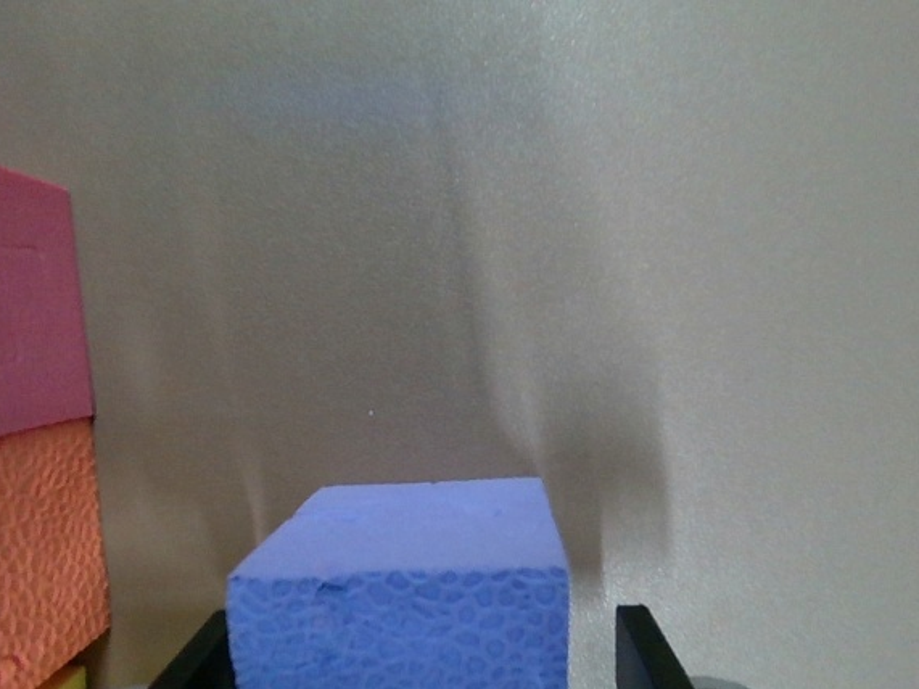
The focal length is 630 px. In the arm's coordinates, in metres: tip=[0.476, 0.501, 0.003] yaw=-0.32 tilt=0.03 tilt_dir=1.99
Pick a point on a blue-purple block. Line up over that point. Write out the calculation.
Blue-purple block: pixel (398, 618)
Going straight down, the gripper lands at: (434, 615)
Gap right in the picture ≈ -0.002 m
Gap up in the picture ≈ 0.026 m
Picture right, in the arm's axes = (cos(yaw), sin(yaw)) = (cos(-0.32), sin(-0.32)) = (0.949, -0.315)
Picture up, in the arm's axes = (-sin(yaw), cos(yaw)) = (0.315, 0.949)
Move = gap right × picture right + gap up × picture up = -0.002 × (0.949, -0.315) + 0.026 × (0.315, 0.949) = (0.006, 0.025) m
New position = tip + move = (0.476, 0.501) + (0.006, 0.025) = (0.482, 0.526) m
Length of the move = √(0.006² + 0.025²) = 0.026 m
Already lined up (within 0.02 m)? 0.026 ≥ 0.02, so no
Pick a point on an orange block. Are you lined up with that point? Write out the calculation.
Orange block: pixel (32, 607)
Going straight down, the gripper lands at: (434, 615)
Gap right in the picture ≈ -0.092 m
Gap up in the picture ≈ 0.012 m
Picture right, in the arm's axes = (cos(yaw), sin(yaw)) = (cos(-0.32), sin(-0.32)) = (0.949, -0.315)
Picture up, in the arm's axes = (-sin(yaw), cos(yaw)) = (0.315, 0.949)
Move = gap right × picture right + gap up × picture up = -0.092 × (0.949, -0.315) + 0.012 × (0.315, 0.949) = (-0.084, 0.040) m
New position = tip + move = (0.476, 0.501) + (-0.084, 0.040) = (0.392, 0.541) m
Length of the move = √((-0.084)² + 0.040²) = 0.093 m
Lined up (within 0.02 m)? 0.093 ≥ 0.02, so no
